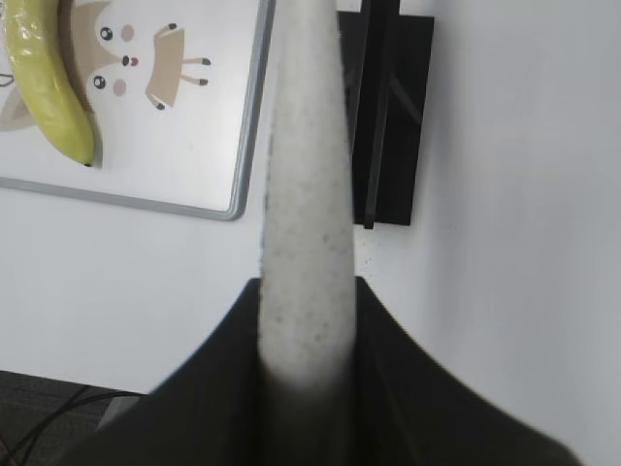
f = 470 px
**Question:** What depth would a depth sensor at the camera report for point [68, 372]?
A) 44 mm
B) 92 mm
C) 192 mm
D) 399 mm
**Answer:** D)

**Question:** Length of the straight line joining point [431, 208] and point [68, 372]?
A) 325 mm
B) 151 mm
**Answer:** A)

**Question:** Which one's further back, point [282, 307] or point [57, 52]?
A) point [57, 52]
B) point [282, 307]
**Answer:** A)

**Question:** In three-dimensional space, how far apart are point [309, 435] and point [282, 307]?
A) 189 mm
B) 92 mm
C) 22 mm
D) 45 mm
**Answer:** C)

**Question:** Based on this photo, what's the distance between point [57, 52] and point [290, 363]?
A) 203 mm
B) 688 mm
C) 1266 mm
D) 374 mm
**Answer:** D)

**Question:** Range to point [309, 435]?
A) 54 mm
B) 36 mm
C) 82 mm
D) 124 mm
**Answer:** C)

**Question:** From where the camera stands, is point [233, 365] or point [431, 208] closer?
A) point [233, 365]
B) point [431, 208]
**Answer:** A)

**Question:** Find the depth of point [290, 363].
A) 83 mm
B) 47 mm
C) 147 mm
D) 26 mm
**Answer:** A)

